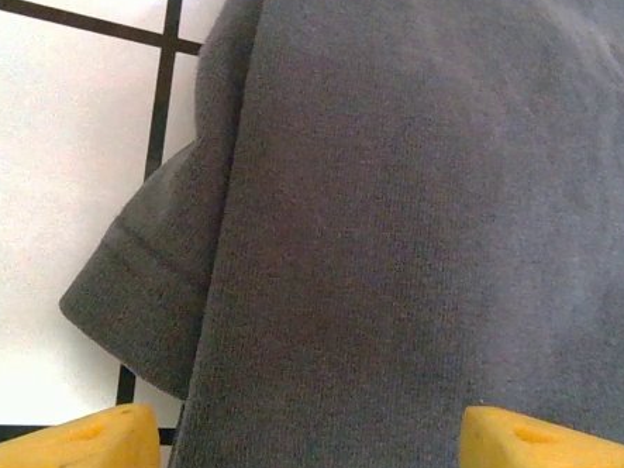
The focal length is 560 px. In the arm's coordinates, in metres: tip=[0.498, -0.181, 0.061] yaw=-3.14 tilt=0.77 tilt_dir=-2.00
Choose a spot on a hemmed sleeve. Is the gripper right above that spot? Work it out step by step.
Hemmed sleeve: pixel (134, 298)
Spot straight below the gripper: (260, 417)
Offset right in the picture ≈ -0.027 m
Offset up in the picture ≈ 0.025 m
Picture right, in the arm's axes = (cos(yaw), sin(yaw)) = (cos(-3.14), sin(-3.14)) = (-1.000, -0.002)
Picture up, in the arm's axes = (-sin(yaw), cos(yaw)) = (0.002, -1.000)
Move = offset right × picture right + offset up × picture up = -0.027 × (-1.000, -0.002) + 0.025 × (0.002, -1.000) = (0.027, -0.025) m
Target = tip + move = (0.498, -0.181) + (0.027, -0.025) = (0.525, -0.206) m
Length of the move = √(0.027² + (-0.025)²) = 0.037 m
Lined up (within 0.02 m)? 0.037 ≥ 0.02, so no
